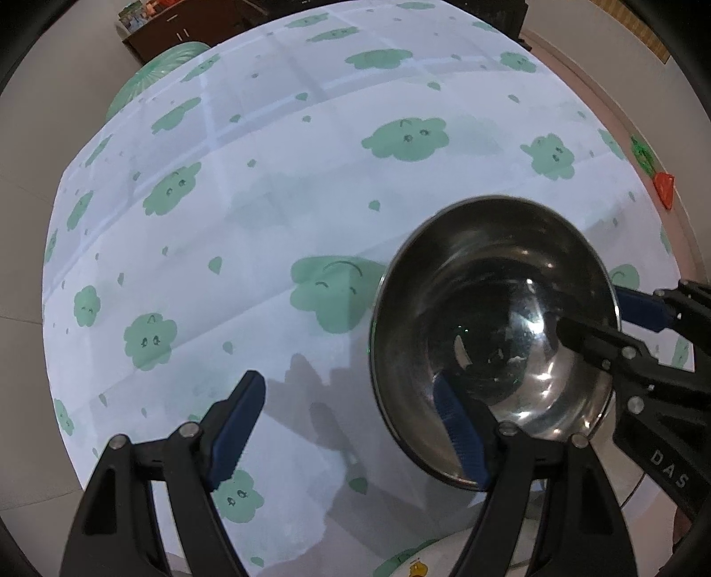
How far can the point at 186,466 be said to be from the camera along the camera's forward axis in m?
0.05

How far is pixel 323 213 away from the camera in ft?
0.56

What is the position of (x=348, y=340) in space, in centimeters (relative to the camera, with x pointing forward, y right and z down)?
(15.7, 0.0, 2.1)

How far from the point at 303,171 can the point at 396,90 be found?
118 mm

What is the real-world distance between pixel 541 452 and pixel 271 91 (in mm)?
319

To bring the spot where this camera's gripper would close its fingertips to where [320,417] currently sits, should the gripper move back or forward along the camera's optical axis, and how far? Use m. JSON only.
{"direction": "forward", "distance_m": 0.021}

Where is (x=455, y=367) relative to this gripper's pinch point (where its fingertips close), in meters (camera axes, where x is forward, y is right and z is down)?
(0.005, 0.058, 0.000)

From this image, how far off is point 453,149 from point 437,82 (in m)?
0.09

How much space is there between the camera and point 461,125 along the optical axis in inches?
6.65

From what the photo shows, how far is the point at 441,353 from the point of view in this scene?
137 mm

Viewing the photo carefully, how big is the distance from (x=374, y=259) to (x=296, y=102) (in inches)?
6.58

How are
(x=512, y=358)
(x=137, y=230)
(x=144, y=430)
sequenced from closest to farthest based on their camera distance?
(x=512, y=358), (x=144, y=430), (x=137, y=230)

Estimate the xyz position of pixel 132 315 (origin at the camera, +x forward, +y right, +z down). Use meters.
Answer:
(0.175, -0.181, 0.010)

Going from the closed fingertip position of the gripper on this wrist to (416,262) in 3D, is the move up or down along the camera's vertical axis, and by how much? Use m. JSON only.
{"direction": "up", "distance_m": 0.052}

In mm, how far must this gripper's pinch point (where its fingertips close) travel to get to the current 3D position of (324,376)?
29

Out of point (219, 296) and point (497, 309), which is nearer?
point (497, 309)

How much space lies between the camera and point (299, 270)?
0.17 meters

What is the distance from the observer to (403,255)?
0.10m

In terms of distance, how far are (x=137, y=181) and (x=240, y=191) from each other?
0.488 feet

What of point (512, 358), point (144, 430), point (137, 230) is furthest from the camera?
point (137, 230)

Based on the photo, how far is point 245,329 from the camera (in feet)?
0.54

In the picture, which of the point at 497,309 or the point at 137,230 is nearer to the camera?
the point at 497,309

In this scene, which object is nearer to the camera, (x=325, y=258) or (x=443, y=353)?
(x=443, y=353)

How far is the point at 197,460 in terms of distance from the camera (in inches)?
2.38

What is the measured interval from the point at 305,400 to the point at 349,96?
0.24 metres

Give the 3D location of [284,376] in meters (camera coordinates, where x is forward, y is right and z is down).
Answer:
(0.157, -0.038, 0.044)

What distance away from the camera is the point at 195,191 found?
185 millimetres
